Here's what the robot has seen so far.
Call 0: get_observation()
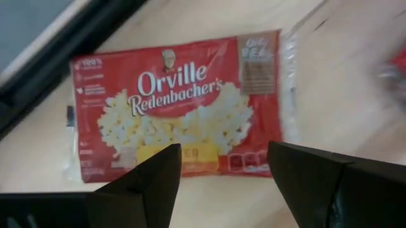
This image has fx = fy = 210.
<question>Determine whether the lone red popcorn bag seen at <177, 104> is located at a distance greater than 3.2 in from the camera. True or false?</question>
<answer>True</answer>
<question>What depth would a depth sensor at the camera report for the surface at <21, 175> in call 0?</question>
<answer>9.0 in</answer>
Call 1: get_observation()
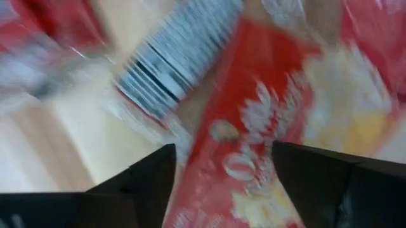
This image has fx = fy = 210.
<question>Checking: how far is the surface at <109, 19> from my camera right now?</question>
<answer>5.1 in</answer>
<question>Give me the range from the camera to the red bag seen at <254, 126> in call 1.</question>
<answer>5.6 in</answer>
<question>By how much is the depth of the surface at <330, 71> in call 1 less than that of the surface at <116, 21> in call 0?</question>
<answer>2.9 in</answer>
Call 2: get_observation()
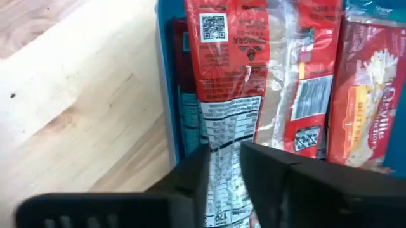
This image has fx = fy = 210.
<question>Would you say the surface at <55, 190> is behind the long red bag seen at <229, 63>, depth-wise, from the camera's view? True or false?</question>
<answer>True</answer>
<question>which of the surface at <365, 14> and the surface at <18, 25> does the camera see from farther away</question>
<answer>The surface at <365, 14></answer>
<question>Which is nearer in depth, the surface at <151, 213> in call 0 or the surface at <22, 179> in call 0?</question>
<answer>The surface at <151, 213> in call 0</answer>
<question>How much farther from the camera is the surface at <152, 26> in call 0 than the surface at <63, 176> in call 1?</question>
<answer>2.2 in</answer>
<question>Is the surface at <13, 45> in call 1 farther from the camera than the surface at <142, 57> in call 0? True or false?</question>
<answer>False</answer>
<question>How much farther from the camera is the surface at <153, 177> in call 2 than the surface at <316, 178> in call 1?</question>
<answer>4.4 in</answer>
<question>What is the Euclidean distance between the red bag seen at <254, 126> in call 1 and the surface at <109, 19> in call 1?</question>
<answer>4.6 in</answer>
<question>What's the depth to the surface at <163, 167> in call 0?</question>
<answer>3.2 in</answer>
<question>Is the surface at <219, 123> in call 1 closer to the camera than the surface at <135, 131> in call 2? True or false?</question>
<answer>True</answer>
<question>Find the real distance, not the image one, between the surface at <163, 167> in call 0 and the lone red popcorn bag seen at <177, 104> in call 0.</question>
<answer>3.9 in</answer>
